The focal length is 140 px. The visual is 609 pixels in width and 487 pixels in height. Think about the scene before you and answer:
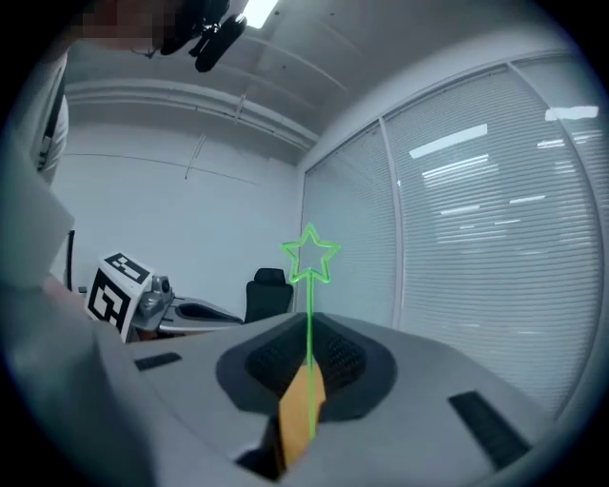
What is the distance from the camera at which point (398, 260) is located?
2.409ft

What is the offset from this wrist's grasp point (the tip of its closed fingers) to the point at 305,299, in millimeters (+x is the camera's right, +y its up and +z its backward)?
(-10, -544, -1336)

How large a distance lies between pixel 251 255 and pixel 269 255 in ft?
0.727

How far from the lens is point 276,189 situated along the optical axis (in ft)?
6.118

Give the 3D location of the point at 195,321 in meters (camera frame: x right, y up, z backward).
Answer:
(-0.136, -0.096, -0.135)

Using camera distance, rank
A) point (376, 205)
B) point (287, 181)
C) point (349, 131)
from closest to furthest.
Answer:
point (376, 205), point (349, 131), point (287, 181)

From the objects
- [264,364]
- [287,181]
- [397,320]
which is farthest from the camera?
[287,181]

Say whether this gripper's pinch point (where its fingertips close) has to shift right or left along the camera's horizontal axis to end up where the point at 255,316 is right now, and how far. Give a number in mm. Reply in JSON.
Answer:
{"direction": "left", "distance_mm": 551}

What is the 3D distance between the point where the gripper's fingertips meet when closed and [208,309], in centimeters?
15.7

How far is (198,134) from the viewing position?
1.332 metres

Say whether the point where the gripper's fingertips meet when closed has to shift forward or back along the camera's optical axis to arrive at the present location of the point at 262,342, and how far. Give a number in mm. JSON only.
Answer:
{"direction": "back", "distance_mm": 43}

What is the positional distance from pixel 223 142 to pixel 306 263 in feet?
6.283

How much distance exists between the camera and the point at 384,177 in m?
0.873

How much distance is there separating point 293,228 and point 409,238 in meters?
1.398

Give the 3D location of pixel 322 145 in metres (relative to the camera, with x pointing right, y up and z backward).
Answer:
(0.180, 1.205, -1.575)

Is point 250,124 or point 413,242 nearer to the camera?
point 413,242

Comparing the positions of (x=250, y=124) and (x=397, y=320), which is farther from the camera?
(x=250, y=124)

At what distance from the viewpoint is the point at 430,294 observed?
0.564 metres

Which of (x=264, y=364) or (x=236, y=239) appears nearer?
(x=264, y=364)

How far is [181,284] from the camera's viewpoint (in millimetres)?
1190

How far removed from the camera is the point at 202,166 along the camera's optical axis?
1377mm

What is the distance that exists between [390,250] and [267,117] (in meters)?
1.835

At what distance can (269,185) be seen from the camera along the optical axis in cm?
182.3

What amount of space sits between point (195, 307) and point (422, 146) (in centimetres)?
120.0

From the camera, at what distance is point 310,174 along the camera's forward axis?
5.607 feet

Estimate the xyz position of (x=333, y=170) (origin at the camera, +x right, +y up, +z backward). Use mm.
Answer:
(262, 722, -1348)

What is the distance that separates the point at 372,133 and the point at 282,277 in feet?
5.445
